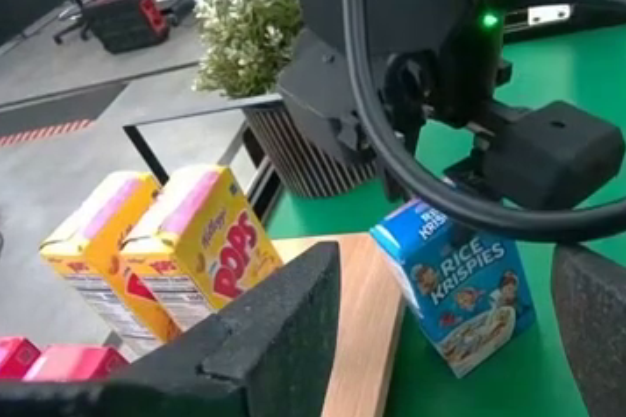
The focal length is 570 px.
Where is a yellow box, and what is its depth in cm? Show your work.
Location: (199, 249)
Opposite edges: (142, 278), (248, 205)
Size in pixels = sqrt((248 - 142)**2 + (278 - 205)**2) = 129 px
True size ~ 7.8 cm
Depth = focal length * true size / size in pixels = 570 * 7.8 / 129 = 34.5 cm
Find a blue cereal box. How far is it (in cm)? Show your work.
Location: (455, 263)
Opposite edges: (409, 302), (515, 247)
Size in pixels = sqrt((515 - 409)**2 + (302 - 247)**2) = 119 px
True size ~ 7.5 cm
Depth = focal length * true size / size in pixels = 570 * 7.5 / 119 = 35.9 cm
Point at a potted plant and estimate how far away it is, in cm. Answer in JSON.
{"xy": [248, 11], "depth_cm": 47.7}
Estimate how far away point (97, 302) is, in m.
0.37
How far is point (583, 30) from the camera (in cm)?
68.8
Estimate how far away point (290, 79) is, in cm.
23.8
